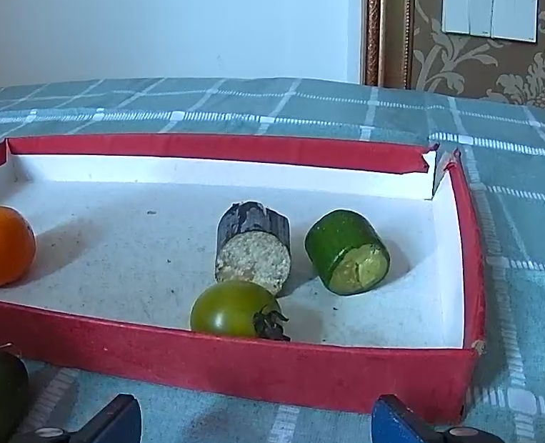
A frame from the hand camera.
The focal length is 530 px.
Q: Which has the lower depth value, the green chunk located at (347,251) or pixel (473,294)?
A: pixel (473,294)
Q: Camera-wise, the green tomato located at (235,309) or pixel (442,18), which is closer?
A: the green tomato located at (235,309)
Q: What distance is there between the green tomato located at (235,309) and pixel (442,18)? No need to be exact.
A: roughly 29 inches
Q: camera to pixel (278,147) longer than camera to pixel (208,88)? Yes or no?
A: no
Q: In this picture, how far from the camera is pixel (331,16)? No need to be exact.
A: roughly 34 inches
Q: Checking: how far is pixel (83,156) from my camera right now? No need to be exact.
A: roughly 14 inches
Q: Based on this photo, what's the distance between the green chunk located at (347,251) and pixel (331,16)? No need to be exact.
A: roughly 29 inches
